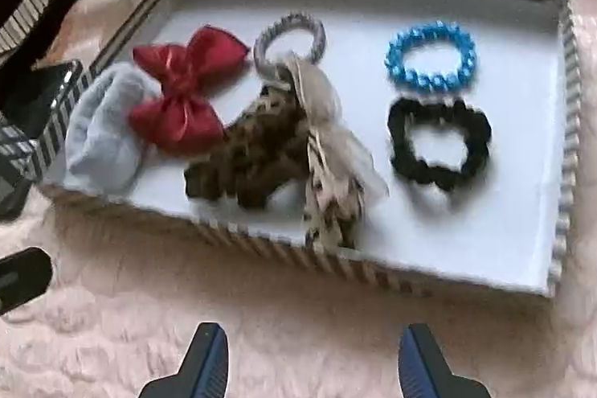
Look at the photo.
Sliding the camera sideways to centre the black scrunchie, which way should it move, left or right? Right
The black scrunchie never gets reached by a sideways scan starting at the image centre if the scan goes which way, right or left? Left
